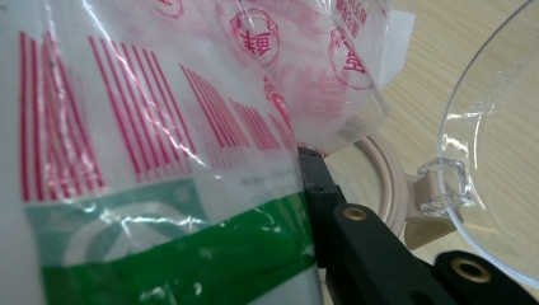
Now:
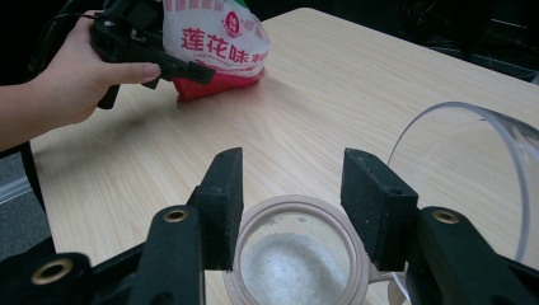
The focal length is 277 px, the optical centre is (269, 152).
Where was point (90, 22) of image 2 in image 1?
out of view
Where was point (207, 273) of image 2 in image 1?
hidden
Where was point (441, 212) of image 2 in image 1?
on the gripper
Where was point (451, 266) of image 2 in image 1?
on the gripper
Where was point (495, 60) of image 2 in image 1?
out of view
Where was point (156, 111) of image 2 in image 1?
out of view
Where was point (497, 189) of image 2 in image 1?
out of view
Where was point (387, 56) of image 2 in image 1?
out of view
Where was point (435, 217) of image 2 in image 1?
on the gripper
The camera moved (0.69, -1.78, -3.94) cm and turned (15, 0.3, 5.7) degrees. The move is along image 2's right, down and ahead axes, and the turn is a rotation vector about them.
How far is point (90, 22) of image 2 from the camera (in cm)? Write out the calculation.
In image 1: out of view, so can't triangulate
Depth by eye ≈ 29.2 cm
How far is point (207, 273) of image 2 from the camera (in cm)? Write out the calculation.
In image 1: hidden, so can't triangulate
Depth by eye ≈ 23.6 cm
